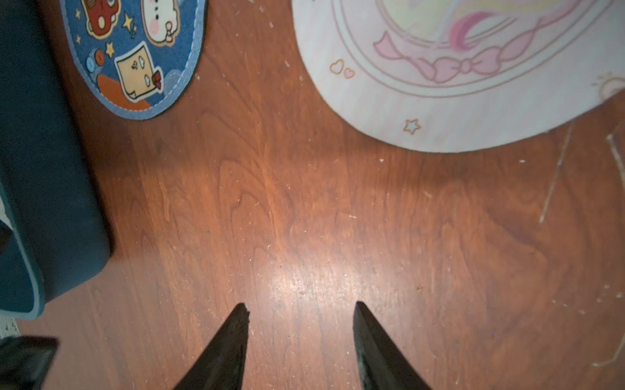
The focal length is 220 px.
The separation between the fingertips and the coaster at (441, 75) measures 0.133m.
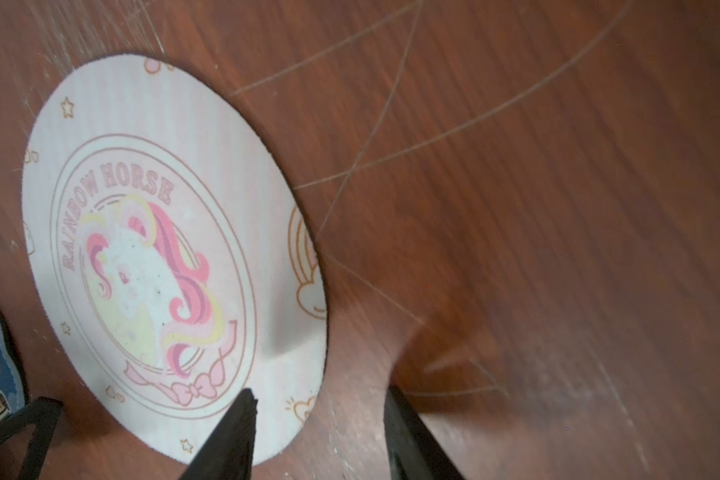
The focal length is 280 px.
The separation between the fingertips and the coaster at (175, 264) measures 0.079m.
